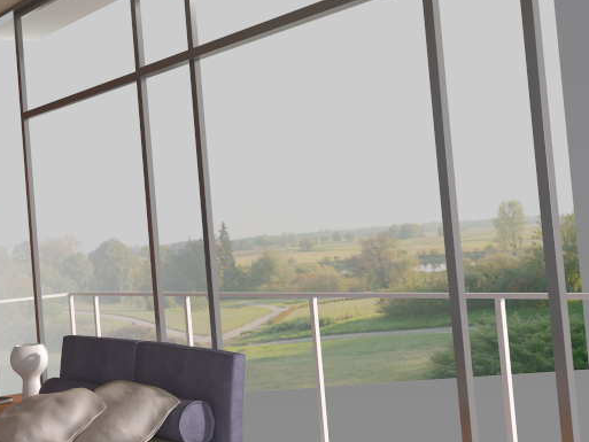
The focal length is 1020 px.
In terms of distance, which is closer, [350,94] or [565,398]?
[565,398]

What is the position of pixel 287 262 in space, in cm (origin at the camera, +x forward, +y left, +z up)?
(2457, 17, -99)

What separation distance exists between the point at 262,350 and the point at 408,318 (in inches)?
140

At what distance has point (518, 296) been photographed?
183 inches

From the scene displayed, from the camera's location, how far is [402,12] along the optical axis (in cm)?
2457

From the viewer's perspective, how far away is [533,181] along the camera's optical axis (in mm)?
24496

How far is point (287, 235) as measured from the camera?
2457cm

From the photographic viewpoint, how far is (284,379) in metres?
24.6

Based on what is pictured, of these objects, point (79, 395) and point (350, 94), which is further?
point (350, 94)

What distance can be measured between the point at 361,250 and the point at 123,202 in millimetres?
5871

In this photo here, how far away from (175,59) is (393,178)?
19429 mm

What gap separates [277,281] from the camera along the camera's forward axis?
80.6ft

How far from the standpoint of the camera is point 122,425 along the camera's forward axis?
4.35 m

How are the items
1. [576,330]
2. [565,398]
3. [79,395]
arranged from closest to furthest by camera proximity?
[565,398] → [79,395] → [576,330]

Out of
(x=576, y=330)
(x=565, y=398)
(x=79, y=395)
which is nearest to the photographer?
(x=565, y=398)

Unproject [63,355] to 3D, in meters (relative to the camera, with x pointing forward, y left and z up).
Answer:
(5.62, 1.29, -0.75)

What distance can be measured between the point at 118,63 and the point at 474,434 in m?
21.9

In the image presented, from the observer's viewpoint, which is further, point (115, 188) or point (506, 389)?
point (115, 188)

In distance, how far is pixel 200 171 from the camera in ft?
17.3

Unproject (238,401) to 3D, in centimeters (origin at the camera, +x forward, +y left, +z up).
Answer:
(435, 24, -77)

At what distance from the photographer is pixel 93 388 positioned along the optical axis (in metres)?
5.02

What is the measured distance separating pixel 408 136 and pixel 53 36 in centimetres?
902

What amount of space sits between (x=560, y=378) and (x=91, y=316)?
71.9ft
